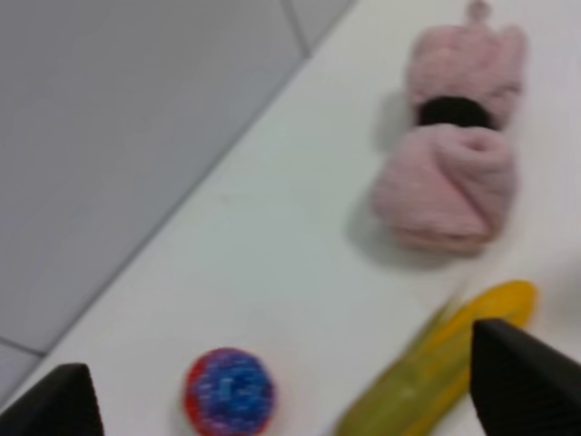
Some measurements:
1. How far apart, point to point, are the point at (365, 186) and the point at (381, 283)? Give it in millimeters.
~92 mm
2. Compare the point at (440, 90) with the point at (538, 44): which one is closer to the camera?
the point at (440, 90)
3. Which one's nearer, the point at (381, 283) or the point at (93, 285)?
the point at (381, 283)
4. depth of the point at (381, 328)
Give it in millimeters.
~422 mm
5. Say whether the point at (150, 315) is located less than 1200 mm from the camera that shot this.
yes
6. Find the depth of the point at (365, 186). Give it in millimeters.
~483 mm
